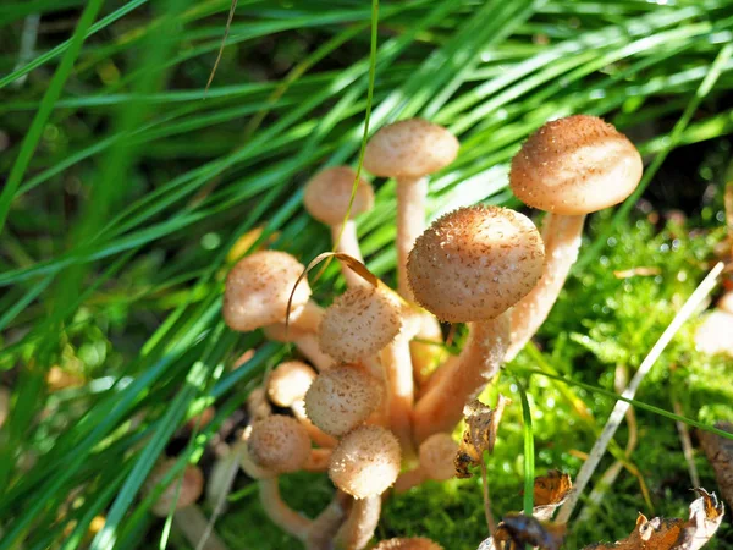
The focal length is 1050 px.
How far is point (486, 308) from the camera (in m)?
0.262
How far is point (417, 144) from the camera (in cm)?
31.5
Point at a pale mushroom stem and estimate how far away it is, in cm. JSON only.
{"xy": [550, 280], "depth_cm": 31.6}
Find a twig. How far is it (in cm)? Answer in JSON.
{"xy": [633, 391], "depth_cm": 32.0}
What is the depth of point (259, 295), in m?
0.313
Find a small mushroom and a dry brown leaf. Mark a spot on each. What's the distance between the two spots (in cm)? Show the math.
Small mushroom: pixel (567, 193), depth: about 28.0 cm
Dry brown leaf: pixel (478, 434), depth: about 28.1 cm
Gap across the image: about 6.9 cm
Depth gap = 28.1 - 28.0 = 0.1 cm
Distance = sqrt(gap across the image^2 + depth gap^2) = sqrt(6.9^2 + 0.1^2) = 6.9 cm
